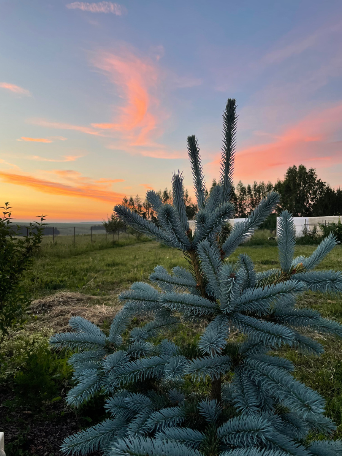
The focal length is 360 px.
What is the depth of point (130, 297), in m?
1.74
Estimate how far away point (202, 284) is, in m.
1.78
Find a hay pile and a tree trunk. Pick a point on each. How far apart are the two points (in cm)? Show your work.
Hay pile: pixel (70, 307), depth ~ 464.8 cm
Tree trunk: pixel (216, 389), depth ~ 178.2 cm
Gap in the image plane ~ 155.4 cm
Depth gap = 464.8 - 178.2 = 286.6 cm
Distance = sqrt(gap in the image plane**2 + depth gap**2) = sqrt(155.4**2 + 286.6**2) = 326.0 cm
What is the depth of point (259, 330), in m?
1.53
